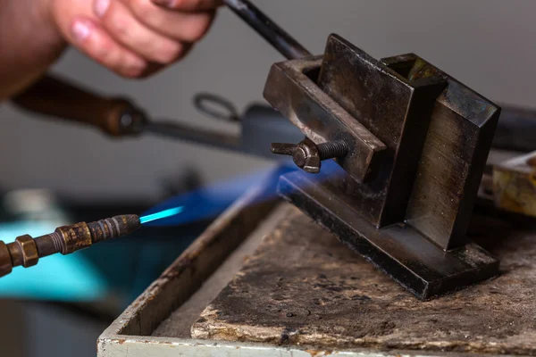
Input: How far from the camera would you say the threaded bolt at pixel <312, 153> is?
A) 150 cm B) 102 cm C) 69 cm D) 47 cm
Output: D) 47 cm
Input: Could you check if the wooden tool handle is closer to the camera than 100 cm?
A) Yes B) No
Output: A) Yes
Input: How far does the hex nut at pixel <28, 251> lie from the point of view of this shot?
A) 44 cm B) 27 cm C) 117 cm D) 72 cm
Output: A) 44 cm
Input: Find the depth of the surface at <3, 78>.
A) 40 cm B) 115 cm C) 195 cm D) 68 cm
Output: D) 68 cm
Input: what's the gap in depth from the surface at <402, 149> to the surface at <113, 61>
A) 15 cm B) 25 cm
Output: A) 15 cm
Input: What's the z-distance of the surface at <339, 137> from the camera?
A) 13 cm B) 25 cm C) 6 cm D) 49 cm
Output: D) 49 cm
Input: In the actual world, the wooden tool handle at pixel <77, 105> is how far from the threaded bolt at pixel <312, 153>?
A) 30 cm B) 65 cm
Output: A) 30 cm
